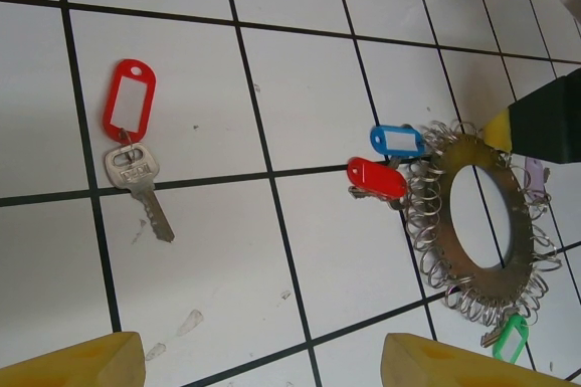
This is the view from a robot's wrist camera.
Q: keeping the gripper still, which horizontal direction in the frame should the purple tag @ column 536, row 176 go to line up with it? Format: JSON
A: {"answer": "left"}
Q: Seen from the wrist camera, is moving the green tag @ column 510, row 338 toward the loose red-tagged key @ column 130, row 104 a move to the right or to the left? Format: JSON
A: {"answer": "left"}
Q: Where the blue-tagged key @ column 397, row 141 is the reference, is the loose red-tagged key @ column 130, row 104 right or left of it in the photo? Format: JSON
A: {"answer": "left"}
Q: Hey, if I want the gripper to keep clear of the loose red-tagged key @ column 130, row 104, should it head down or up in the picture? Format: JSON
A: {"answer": "down"}
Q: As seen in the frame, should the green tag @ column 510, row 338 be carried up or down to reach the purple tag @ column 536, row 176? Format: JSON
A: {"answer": "up"}
